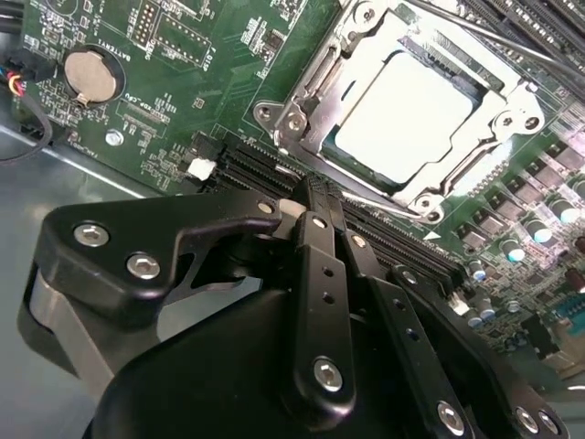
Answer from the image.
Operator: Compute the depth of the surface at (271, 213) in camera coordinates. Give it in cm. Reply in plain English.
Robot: 11.1 centimeters.
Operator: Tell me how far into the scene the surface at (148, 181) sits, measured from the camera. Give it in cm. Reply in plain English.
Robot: I'd estimate 17.4 centimeters.
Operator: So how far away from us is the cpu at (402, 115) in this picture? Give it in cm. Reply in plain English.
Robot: Looks like 14.0 centimeters.
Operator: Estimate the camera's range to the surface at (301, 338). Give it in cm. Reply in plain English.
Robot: The surface at (301, 338) sits about 6.8 centimeters away.
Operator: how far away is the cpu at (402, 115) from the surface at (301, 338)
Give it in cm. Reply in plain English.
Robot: About 10.4 centimeters apart.
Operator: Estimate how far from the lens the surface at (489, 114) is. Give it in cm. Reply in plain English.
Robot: Roughly 13.9 centimeters from the viewpoint.
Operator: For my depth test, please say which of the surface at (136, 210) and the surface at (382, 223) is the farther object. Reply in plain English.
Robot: Probably the surface at (382, 223).
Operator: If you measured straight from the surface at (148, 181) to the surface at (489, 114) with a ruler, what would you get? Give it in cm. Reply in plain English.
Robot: I get 15.1 centimeters.
